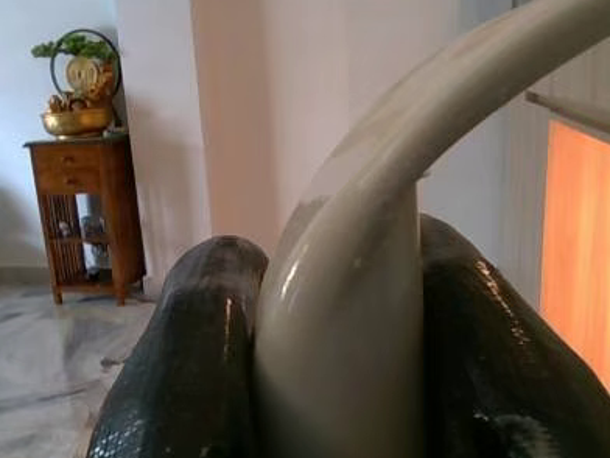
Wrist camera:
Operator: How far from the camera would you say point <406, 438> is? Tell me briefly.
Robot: About 6.6 centimeters from the camera.
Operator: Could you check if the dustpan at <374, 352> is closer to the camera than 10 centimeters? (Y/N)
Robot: Y
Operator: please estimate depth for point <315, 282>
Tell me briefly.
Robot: Looks like 6.1 centimeters.
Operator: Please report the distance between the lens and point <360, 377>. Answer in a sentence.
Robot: The camera is 6.3 centimeters from point <360, 377>.
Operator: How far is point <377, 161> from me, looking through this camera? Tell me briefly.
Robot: Close to 6.4 centimeters.
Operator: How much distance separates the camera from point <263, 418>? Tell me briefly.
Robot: Roughly 6.6 centimeters from the viewpoint.
